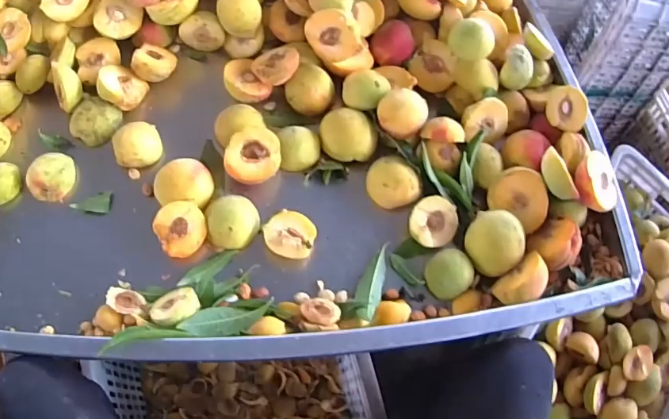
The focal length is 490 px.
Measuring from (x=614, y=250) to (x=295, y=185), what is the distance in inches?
15.79

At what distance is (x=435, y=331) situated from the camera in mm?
443

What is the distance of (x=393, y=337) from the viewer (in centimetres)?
43.7

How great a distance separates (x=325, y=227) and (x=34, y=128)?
0.44 m

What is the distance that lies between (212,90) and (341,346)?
1.269ft

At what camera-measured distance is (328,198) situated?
21.85 inches

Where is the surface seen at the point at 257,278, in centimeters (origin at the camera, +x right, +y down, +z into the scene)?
(-7.8, 7.2, 50.0)

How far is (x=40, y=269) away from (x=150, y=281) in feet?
0.44

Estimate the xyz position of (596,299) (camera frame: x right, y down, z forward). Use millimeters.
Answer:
(293, 103, 478)

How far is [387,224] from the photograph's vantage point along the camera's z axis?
0.54 m

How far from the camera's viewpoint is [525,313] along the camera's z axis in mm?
458

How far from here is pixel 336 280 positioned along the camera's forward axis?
19.88 inches

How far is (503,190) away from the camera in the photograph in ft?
1.74

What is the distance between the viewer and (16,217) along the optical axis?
0.50 m

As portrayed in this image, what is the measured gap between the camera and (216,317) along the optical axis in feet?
1.50

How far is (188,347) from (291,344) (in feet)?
0.31

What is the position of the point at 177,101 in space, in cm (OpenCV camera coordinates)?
(-20.6, -14.3, 61.2)
